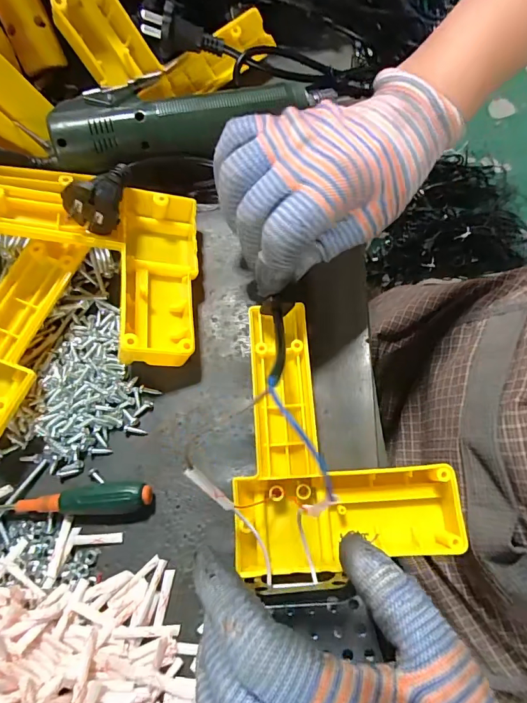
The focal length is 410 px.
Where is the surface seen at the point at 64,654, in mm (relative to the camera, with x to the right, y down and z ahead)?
(-101, 154, 205)

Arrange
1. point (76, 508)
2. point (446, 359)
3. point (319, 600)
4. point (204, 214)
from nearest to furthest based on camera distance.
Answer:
point (319, 600)
point (76, 508)
point (204, 214)
point (446, 359)

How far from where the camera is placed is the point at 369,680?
0.148m

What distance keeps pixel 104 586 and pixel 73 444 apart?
81 mm

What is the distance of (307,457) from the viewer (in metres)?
0.226

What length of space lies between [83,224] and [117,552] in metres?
0.197

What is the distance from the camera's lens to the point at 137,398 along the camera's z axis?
257mm

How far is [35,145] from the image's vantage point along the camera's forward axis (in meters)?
0.281

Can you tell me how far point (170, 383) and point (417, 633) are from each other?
18.3cm

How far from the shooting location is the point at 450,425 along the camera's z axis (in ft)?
1.023

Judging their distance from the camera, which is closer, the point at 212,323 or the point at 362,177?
the point at 362,177

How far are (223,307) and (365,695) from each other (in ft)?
0.699

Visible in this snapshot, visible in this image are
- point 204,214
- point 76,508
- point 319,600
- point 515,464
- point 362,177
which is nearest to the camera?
point 319,600

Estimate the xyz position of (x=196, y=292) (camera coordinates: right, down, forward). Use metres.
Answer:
(-0.046, -0.041, 0.282)

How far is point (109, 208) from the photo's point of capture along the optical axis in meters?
0.238

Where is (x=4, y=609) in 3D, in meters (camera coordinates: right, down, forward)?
(-0.133, 0.132, 0.208)

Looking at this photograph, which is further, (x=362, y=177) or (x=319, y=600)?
(x=362, y=177)

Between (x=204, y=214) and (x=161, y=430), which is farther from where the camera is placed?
(x=204, y=214)

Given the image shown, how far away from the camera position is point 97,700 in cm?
19.7

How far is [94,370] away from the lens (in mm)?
263

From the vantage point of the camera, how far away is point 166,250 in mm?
286

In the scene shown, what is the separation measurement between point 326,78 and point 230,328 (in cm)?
23.0

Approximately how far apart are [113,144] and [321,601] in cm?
29.8
